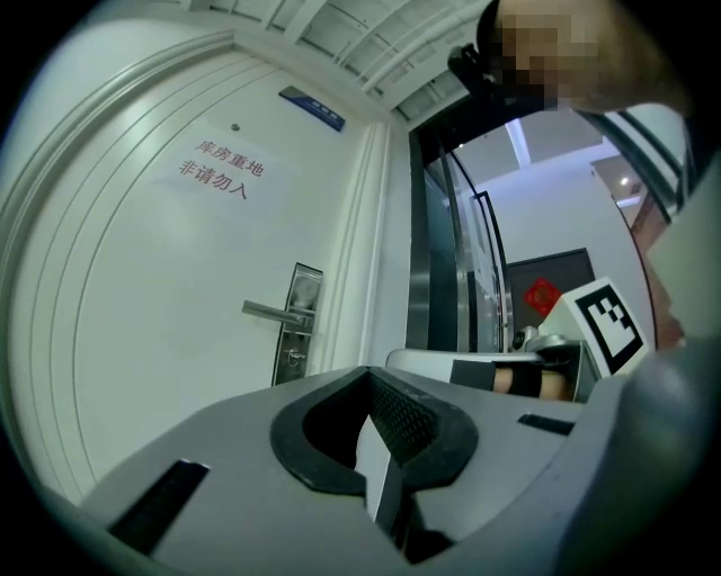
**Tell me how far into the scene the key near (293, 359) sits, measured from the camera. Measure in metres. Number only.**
0.324

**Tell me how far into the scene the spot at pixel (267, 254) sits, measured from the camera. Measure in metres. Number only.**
0.331

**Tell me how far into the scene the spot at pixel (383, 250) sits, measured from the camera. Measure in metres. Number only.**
0.521

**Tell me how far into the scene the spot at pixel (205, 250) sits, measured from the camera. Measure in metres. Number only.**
0.250

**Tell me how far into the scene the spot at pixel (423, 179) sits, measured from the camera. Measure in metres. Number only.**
0.718

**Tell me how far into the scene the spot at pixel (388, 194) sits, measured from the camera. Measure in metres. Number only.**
0.599

